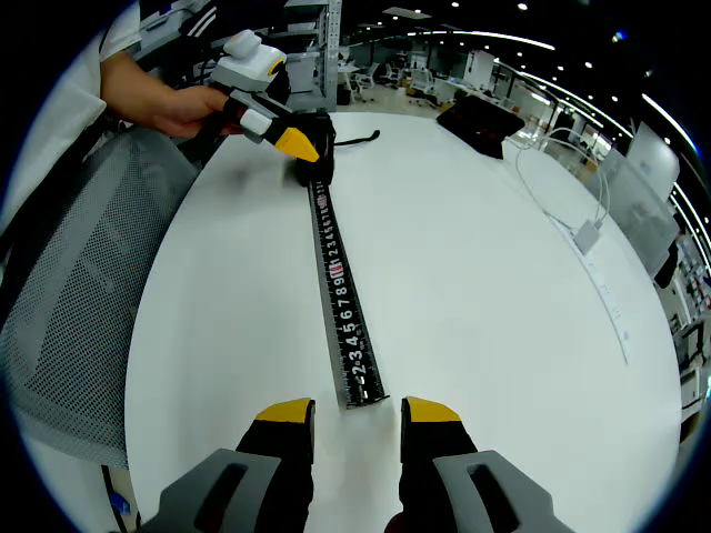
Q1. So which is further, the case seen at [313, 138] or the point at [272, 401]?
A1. The case seen at [313, 138]

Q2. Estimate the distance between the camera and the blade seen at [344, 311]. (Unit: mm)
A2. 166 millimetres

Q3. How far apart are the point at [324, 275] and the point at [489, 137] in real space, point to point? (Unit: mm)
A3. 497 millimetres

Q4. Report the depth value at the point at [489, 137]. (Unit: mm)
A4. 395 millimetres

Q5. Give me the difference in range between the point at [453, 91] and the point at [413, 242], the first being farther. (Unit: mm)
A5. 2821 millimetres

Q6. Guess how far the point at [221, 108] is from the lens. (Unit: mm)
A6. 170 millimetres

